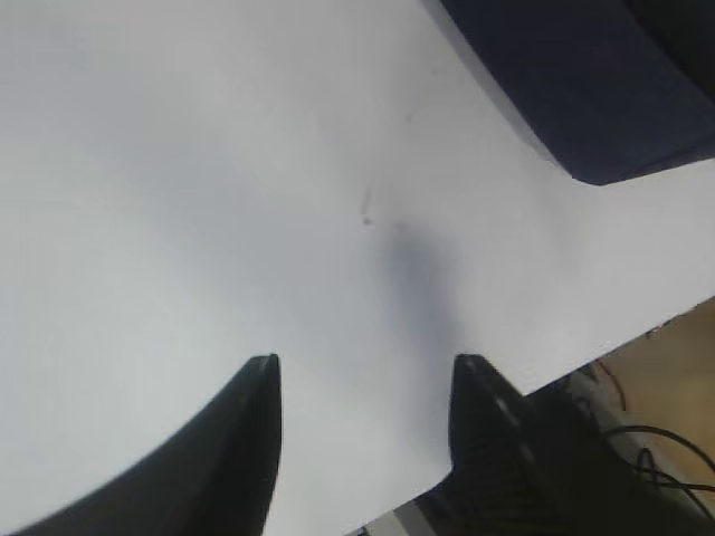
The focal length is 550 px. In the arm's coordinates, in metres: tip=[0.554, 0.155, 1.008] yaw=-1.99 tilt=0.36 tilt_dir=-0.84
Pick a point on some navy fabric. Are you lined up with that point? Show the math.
Navy fabric: at (599, 92)
Where the gripper would land: (306, 283)
Gap right in the picture: about 0.149 m
Gap up in the picture: about 0.109 m
Picture right, in the arm's axes = (cos(yaw), sin(yaw)) = (cos(-1.99), sin(-1.99)) = (-0.407, -0.913)
Picture up, in the arm's axes = (-sin(yaw), cos(yaw)) = (0.913, -0.407)
Move = gap right * picture right + gap up * picture up = 0.149 * (-0.407, -0.913) + 0.109 * (0.913, -0.407) = (0.039, -0.180) m
New position = tip + move = (0.554, 0.155) + (0.039, -0.180) = (0.593, -0.025) m
Length of the move = sqrt(0.039^2 + (-0.180)^2) = 0.184 m
Lined up (within 0.02 m)? 0.184 >= 0.02, so no
